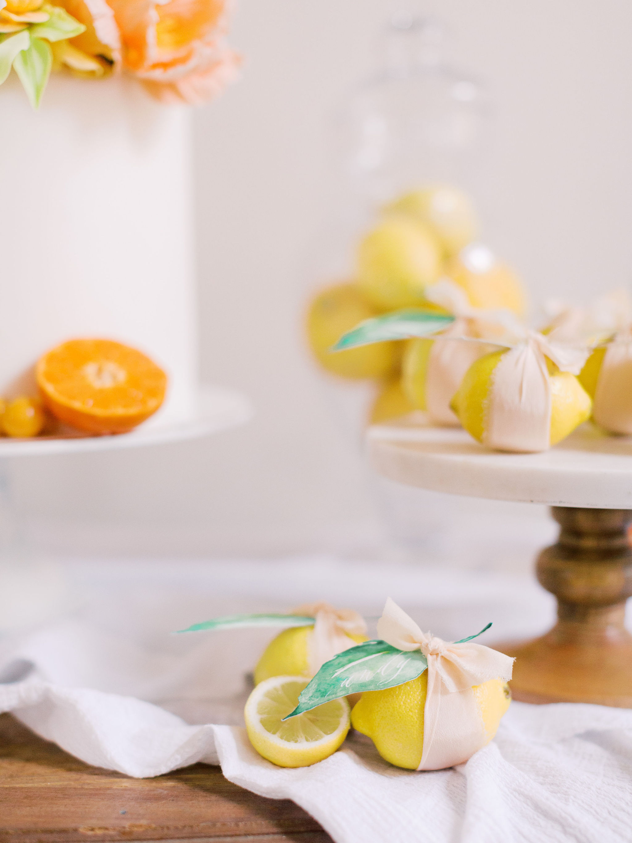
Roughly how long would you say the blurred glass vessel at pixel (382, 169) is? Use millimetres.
424 millimetres

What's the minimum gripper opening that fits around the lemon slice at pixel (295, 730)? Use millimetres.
51 millimetres

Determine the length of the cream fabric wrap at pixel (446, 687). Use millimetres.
85 millimetres

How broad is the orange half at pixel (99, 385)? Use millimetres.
76 millimetres

